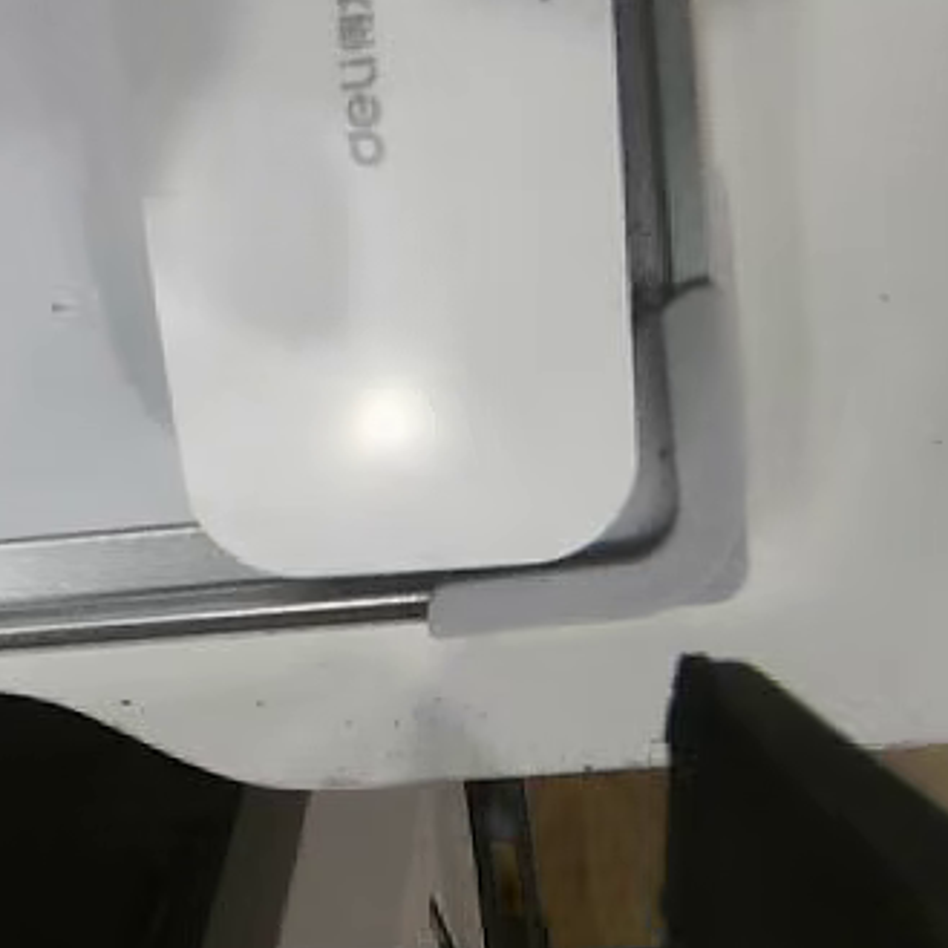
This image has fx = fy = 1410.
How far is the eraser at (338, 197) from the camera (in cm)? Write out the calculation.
Actual span ≈ 6.0 cm
Edges: (142, 206), (623, 186)
Apparent span = √((623 - 142)² + (206 - 186)²) = 481 px
Distance = focal length · actual span / apparent span = 1410 · 6.0 / 481 = 17.6 cm
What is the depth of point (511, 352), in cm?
18.1
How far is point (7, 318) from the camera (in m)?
0.22
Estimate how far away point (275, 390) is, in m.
0.19
